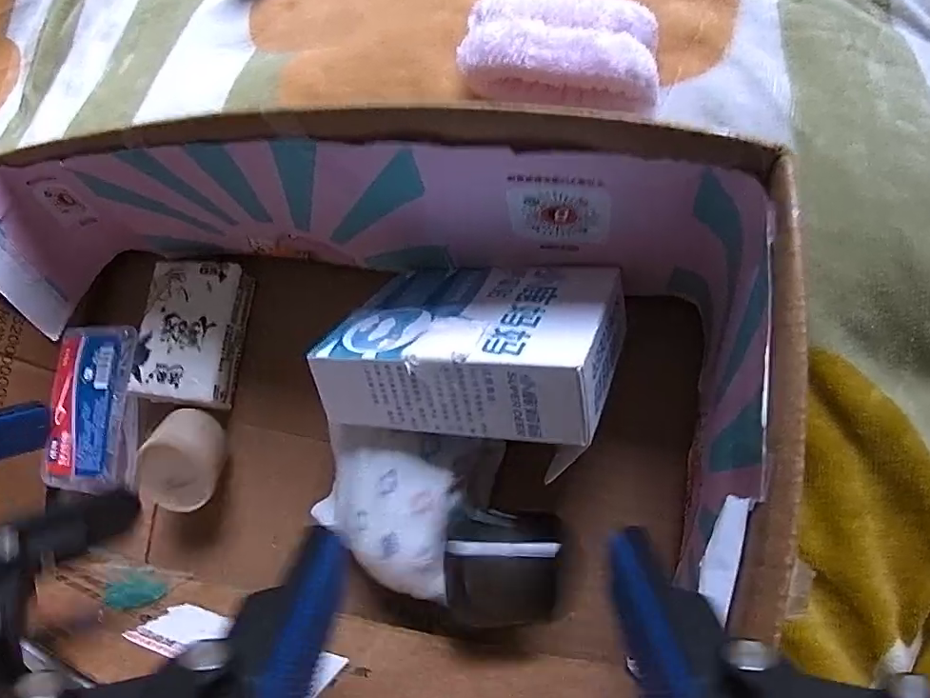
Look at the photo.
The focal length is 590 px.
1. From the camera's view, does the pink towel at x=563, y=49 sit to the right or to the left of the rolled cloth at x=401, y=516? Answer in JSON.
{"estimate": "right"}
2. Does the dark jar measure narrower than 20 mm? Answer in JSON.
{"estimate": false}
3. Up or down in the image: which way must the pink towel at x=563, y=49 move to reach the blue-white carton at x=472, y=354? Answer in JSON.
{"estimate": "down"}
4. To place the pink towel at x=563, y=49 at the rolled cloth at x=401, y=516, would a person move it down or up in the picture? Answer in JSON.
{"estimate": "down"}
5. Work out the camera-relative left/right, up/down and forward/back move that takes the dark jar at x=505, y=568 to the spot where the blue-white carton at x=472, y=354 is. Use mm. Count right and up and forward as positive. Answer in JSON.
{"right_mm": -9, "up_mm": 59, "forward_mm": -12}
